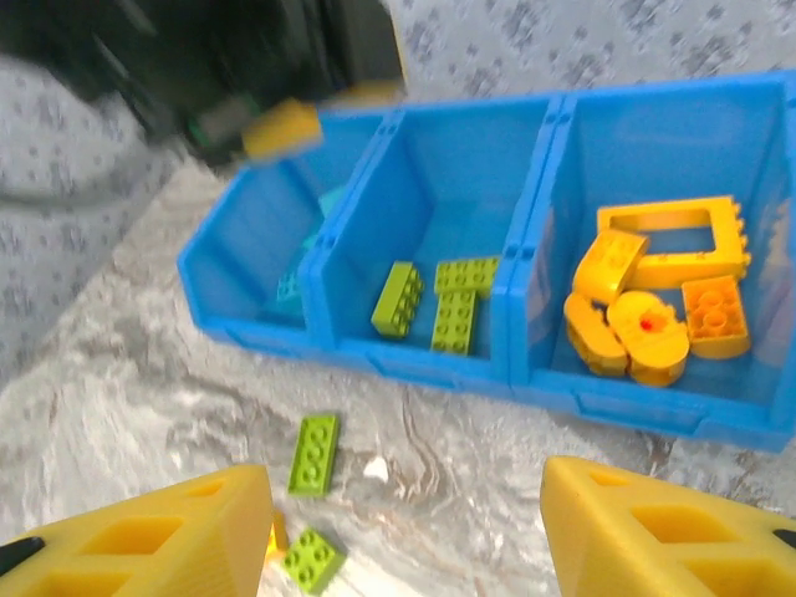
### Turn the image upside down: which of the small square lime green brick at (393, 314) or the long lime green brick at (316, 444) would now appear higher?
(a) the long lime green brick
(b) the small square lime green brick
(a) the long lime green brick

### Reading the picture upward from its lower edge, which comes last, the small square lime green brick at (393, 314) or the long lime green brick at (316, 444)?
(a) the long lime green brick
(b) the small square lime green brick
(b) the small square lime green brick

